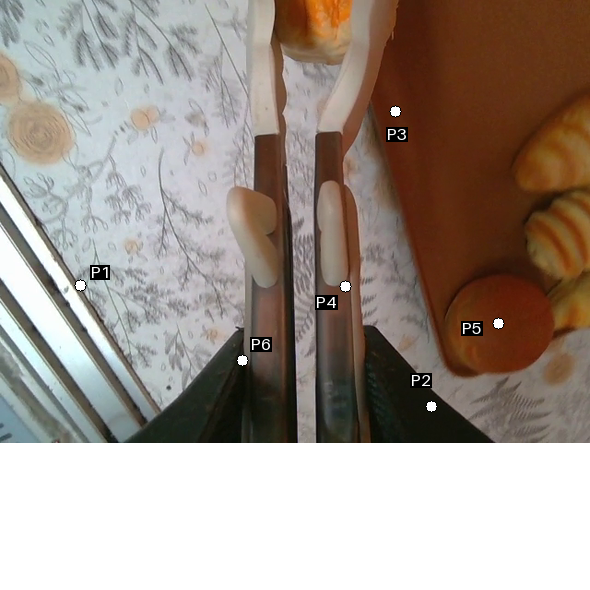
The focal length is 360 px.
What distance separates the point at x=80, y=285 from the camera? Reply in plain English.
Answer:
Its depth is about 26.8 centimetres.
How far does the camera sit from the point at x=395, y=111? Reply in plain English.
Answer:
27.5 centimetres.
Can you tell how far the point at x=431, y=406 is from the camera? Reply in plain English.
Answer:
Roughly 5.6 centimetres.
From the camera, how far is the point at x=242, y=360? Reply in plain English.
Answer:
The depth is 7.6 centimetres.
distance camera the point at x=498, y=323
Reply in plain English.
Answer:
It's roughly 29.2 centimetres from the lens.
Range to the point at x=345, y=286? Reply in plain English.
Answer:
The depth is 7.9 centimetres.
